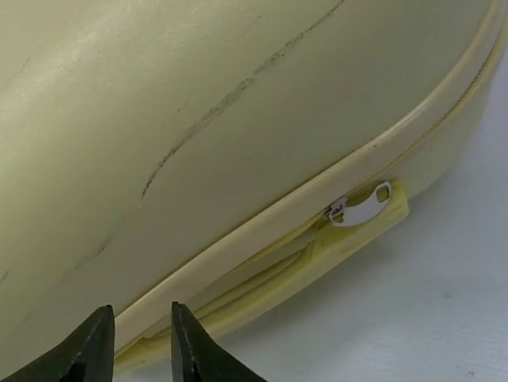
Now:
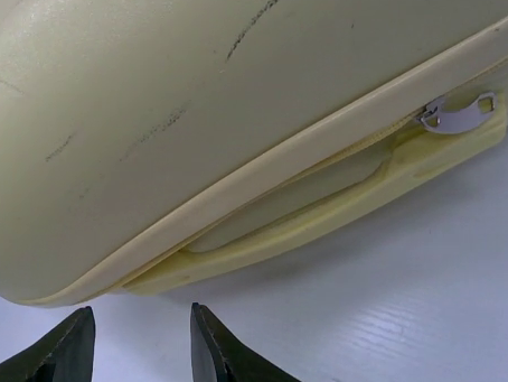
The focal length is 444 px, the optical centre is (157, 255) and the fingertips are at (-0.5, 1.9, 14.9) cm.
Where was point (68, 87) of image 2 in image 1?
[0, 229]
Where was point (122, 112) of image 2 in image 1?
[55, 247]
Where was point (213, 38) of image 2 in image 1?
[127, 180]
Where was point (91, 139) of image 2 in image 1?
[28, 272]
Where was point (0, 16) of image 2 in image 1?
out of view
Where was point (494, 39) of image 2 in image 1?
[374, 152]
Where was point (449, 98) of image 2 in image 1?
[350, 195]
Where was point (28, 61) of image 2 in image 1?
out of view
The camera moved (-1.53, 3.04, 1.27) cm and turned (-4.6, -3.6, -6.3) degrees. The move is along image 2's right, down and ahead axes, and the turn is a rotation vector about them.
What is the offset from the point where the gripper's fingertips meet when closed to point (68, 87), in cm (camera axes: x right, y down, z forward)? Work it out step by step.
Same point in image 1: (0, 229)
Lens distortion: small
With the camera's turn undone = (0, 229) rotated by (4.6, 3.6, 6.3) degrees = (35, 178)
Disparity in y = 178 - 87 = 91 px
Pixels from centre = 178 - 255 = -77 px
Depth = (focal length * move down - pixels from centre * move ahead) / disparity = (444 * 3.04 - (-77) * 1.27) / 91 = (1349.76 - (-97.79)) / 91 = 1447.55 / 91 = 15.9 cm
Right of the camera = (x - centre x) * depth / focal length = (68 - 157) * 15.9 / 444 = -3.2 cm
Down from the camera = (y - centre y) * depth / focal length = (87 - 255) * 15.9 / 444 = -6.0 cm
From the fingertips = (right, down, depth) - fingertips = (-3.2, -6.0, 15.9) - (-0.5, 1.9, 14.9) = (-2.7, -7.9, 1.0) cm
Between the fingers? no
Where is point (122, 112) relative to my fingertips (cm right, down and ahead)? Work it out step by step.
Same point in image 1: (55, 247)
Lens distortion: small
With the camera's turn undone = (55, 247) rotated by (4.6, 3.6, 6.3) degrees = (87, 202)
Disparity in y = 202 - 112 = 90 px
Pixels from centre = 202 - 255 = -53 px
Depth = (focal length * move down - pixels from centre * move ahead) / disparity = (444 * 3.04 - (-53) * 1.27) / 90 = (1349.76 - (-67.31)) / 90 = 1417.07 / 90 = 15.7 cm
Right of the camera = (x - centre x) * depth / focal length = (122 - 157) * 15.7 / 444 = -1.2 cm
Down from the camera = (y - centre y) * depth / focal length = (112 - 255) * 15.7 / 444 = -5.1 cm
From the fingertips = (right, down, depth) - fingertips = (-1.2, -5.1, 15.7) - (-0.5, 1.9, 14.9) = (-0.7, -7.0, 0.8) cm
Between the fingers? no
